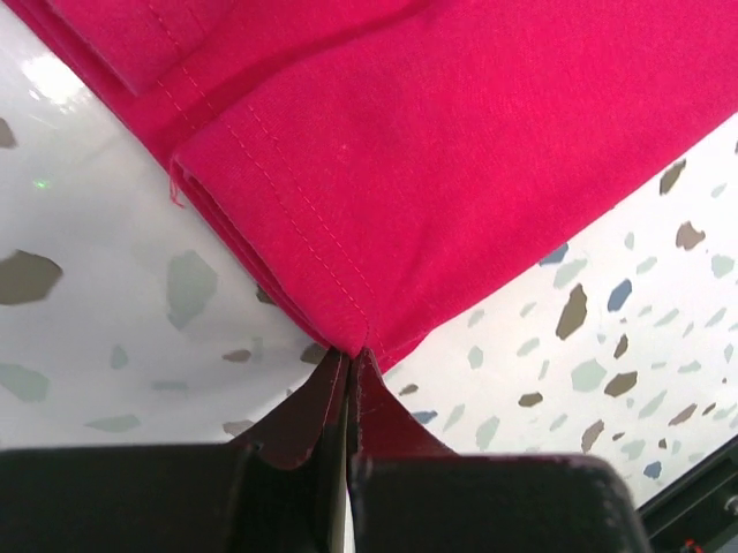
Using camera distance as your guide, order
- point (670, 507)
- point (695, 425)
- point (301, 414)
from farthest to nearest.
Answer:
point (670, 507) > point (695, 425) > point (301, 414)

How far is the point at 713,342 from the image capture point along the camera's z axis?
9.58 inches

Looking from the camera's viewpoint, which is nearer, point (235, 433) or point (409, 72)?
point (409, 72)

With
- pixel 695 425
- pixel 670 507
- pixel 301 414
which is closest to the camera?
pixel 301 414

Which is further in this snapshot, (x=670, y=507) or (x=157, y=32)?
(x=670, y=507)

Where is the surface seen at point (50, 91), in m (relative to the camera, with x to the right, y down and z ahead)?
(-0.075, -0.043, 0.102)

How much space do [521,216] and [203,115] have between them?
0.107 metres

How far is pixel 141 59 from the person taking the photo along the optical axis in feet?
0.332

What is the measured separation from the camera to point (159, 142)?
112 millimetres

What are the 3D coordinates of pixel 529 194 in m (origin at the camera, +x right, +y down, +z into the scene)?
(0.053, -0.030, 0.156)

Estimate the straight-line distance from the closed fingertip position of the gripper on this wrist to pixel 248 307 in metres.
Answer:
0.036

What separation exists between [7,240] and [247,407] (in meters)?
0.085

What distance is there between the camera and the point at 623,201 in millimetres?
177

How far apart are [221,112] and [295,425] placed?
8.0 cm

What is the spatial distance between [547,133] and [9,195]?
15.4 cm

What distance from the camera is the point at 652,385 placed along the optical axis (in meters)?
0.240

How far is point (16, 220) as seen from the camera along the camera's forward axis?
110mm

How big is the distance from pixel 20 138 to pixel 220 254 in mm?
53

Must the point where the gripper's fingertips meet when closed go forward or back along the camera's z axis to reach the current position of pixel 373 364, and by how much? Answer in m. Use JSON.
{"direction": "back", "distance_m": 0.026}

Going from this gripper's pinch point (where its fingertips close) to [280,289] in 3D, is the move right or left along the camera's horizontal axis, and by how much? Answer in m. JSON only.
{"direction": "left", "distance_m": 0.021}

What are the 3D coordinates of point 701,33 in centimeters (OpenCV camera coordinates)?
(11.2, -8.5, 15.3)

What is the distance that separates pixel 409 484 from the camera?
0.104 ft

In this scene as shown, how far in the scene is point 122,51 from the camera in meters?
0.099

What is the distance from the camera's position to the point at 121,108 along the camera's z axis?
0.349 ft

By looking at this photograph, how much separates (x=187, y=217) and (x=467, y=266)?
0.091 metres

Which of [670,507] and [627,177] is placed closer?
[627,177]

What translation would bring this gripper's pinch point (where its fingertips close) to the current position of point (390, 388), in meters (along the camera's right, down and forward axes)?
(0.014, 0.018, 0.028)
